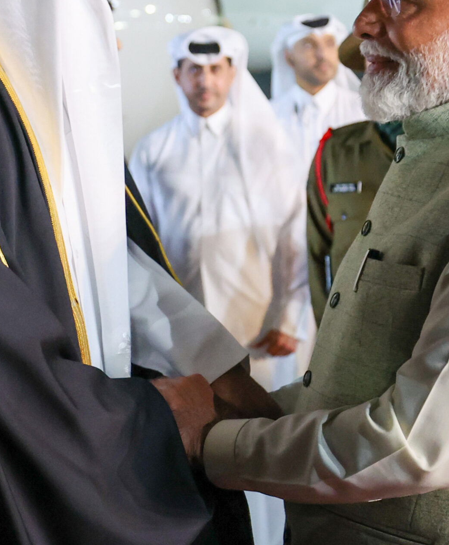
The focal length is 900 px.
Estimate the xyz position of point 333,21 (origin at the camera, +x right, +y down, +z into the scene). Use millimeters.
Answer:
(462, -1063, 3724)

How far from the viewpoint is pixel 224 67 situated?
10.6ft

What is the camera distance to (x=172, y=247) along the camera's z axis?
3.11m

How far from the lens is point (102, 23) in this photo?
135 cm

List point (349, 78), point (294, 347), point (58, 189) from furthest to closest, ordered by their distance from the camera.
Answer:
1. point (349, 78)
2. point (294, 347)
3. point (58, 189)

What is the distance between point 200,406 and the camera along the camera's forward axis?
125 cm

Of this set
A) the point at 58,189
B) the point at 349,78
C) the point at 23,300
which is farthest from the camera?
the point at 349,78

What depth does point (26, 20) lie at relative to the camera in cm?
116

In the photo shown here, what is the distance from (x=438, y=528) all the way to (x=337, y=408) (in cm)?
18

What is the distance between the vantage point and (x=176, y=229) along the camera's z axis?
312 centimetres

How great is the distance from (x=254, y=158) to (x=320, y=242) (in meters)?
0.53

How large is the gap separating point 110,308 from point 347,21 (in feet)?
14.2

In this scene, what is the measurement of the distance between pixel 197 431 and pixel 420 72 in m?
0.56

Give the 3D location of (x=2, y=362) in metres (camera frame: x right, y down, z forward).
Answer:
(-0.25, 0.10, 1.03)

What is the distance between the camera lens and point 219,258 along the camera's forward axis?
10.0 ft

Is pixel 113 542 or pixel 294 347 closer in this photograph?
pixel 113 542

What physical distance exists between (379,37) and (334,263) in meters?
1.47

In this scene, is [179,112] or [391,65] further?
[179,112]

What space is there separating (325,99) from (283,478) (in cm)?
286

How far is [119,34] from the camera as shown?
3.90 meters

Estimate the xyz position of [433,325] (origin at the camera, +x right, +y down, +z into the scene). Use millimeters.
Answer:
(232, 58, 1008)

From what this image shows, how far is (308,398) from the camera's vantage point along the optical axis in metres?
1.25

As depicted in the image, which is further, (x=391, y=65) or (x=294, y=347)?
(x=294, y=347)
